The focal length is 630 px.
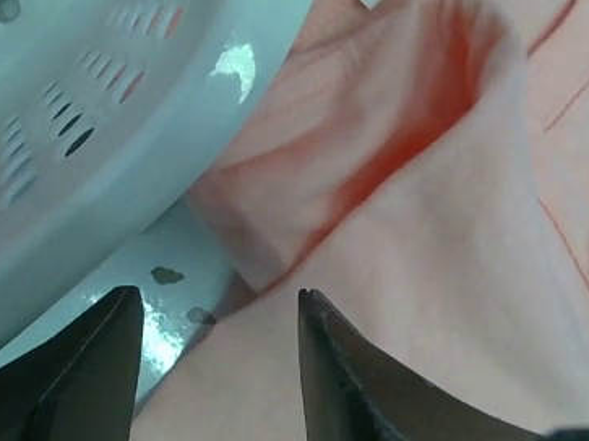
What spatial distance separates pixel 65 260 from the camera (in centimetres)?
8.0

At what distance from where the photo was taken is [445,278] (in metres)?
0.196

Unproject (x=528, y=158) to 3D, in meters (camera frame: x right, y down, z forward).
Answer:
(0.068, -0.018, 0.189)

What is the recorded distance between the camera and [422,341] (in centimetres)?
20.1

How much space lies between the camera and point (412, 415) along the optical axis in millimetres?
80

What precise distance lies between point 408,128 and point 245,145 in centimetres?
4.5

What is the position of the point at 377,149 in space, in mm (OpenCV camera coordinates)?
(23, -20, 177)

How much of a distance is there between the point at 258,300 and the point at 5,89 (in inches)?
3.45

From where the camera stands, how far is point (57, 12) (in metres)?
0.142

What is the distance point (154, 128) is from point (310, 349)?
5.8 centimetres

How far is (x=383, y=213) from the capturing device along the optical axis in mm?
184

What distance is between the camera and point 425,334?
200 mm

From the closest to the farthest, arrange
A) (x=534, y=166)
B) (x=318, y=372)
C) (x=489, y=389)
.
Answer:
(x=318, y=372) < (x=534, y=166) < (x=489, y=389)

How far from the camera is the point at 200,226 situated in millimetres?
170

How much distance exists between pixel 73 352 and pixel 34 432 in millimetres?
28

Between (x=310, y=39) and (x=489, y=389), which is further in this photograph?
(x=489, y=389)

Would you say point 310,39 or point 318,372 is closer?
point 318,372

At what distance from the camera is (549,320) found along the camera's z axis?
0.693 ft

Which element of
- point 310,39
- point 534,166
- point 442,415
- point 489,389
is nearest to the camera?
point 442,415

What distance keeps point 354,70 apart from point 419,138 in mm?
27

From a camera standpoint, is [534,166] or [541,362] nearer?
[534,166]

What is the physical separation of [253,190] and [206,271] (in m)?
0.026

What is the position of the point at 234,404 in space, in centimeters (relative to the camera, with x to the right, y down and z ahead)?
(-1.8, 5.5, 18.9)
